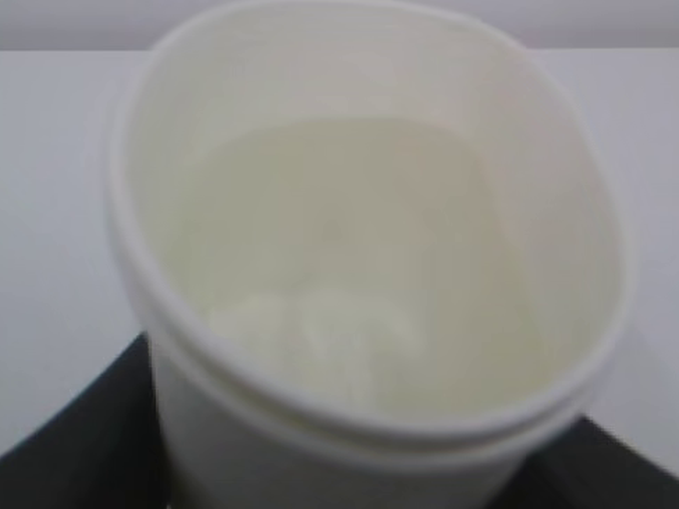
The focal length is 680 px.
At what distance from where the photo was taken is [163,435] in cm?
10.4

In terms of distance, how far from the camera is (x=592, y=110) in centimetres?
28.3

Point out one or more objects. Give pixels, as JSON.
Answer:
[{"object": "paper cup", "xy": [365, 263]}]

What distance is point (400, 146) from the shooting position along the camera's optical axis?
0.122m

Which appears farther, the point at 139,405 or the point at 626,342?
the point at 626,342

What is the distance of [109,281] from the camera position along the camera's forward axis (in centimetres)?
18.9

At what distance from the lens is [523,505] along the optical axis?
86mm

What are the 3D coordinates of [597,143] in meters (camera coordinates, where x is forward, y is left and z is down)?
(0.262, -0.097, -0.042)

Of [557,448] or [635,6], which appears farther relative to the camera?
[635,6]

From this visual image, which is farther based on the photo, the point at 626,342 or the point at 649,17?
the point at 649,17

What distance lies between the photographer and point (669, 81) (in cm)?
30.7

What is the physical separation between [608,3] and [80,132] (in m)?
0.253

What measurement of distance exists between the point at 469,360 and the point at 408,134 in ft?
0.132

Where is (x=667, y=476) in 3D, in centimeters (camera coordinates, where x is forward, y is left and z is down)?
(7.9, -3.6, 2.4)

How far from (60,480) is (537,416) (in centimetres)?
5.7

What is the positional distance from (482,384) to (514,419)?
0.012 metres

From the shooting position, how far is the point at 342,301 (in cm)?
14.0

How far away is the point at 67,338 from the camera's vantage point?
0.172 m
